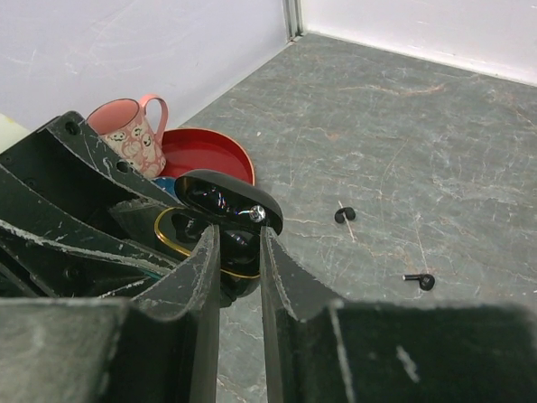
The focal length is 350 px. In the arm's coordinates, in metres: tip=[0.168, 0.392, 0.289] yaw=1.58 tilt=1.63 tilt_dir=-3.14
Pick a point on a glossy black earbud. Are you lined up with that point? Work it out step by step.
Glossy black earbud: at (348, 213)
Going straight down, the gripper lands at: (303, 397)
Gap right in the picture ≈ 0.084 m
Gap up in the picture ≈ 0.206 m
Picture right, in the arm's axes = (cos(yaw), sin(yaw)) = (cos(1.58), sin(1.58)) = (-0.009, 1.000)
Picture up, in the arm's axes = (-sin(yaw), cos(yaw)) = (-1.000, -0.009)
Move = gap right * picture right + gap up * picture up = 0.084 * (-0.009, 1.000) + 0.206 * (-1.000, -0.009) = (-0.207, 0.082) m
New position = tip + move = (0.168, 0.392) + (-0.207, 0.082) = (-0.039, 0.474) m
Distance to move = sqrt((-0.207)^2 + 0.082^2) = 0.223 m
Lined up (within 0.02 m)? 0.223 >= 0.02, so no
